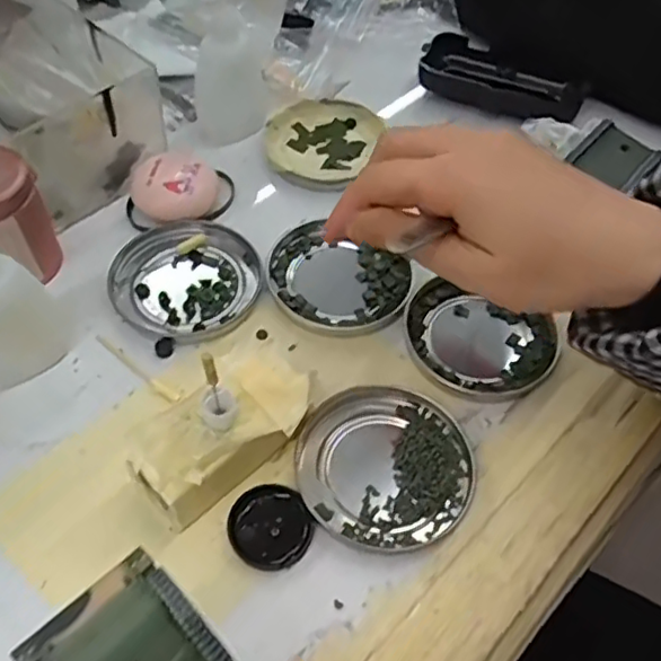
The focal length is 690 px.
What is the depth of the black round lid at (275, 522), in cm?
29.5
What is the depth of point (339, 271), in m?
0.371
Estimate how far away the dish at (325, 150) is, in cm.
44.3
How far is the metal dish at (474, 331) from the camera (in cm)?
35.4
